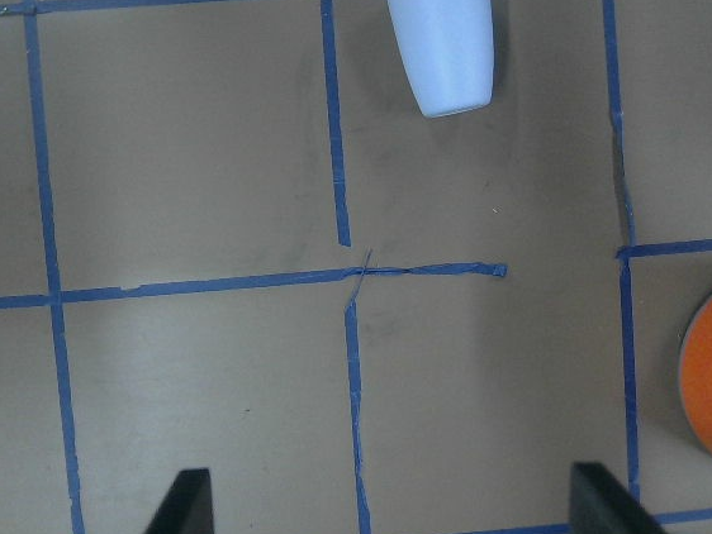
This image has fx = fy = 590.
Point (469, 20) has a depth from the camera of 16.8 inches.
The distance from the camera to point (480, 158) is 19.6 inches.
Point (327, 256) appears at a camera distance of 19.4 inches.
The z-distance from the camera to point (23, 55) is 18.7 inches.
